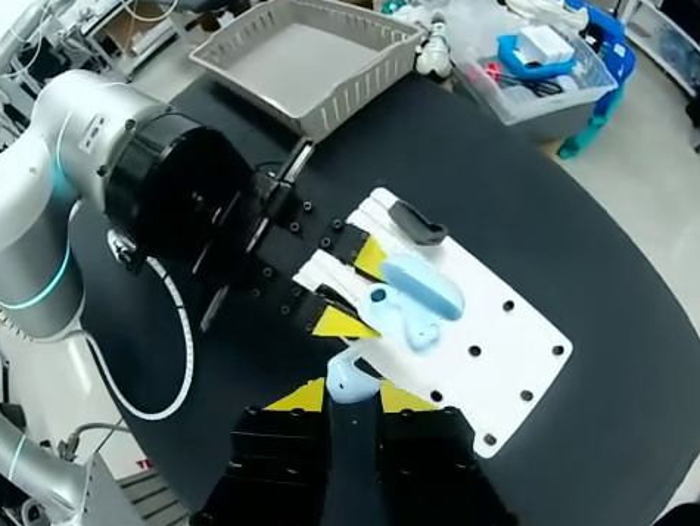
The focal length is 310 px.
Seen from the camera, the case at (417,299) lies at a depth of 154 millimeters.
Of pixel (507,302) and pixel (347,109), the one sitting further away is pixel (347,109).
Relative to the camera, pixel (224,226) sits at a depth of 171 millimeters.
The distance of pixel (214,470) from the case at (417,299) is about 354 millimeters.
Relative to the camera, pixel (425,58) sits at a depth of 672 millimeters.
Looking through the camera, pixel (214,470) is about 303 millimeters away.
In this image, the depth of pixel (324,355) is roughly 326 millimeters.
From the viewpoint of this photo, pixel (369,473) is 282 millimeters away.
